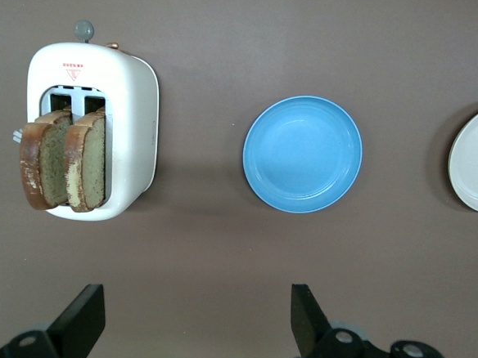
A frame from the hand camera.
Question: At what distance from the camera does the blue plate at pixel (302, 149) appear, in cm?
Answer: 54.4 cm

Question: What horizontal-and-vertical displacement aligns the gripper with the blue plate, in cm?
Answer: right by 15.3 cm and up by 6.6 cm

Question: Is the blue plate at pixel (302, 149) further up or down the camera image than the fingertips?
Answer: up

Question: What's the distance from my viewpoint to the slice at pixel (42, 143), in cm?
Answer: 32.4 cm

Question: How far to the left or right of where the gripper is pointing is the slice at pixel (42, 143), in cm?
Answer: left by 17.2 cm

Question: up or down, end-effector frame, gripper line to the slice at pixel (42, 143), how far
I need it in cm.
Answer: up by 7.6 cm

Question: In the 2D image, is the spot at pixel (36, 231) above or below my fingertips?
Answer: above

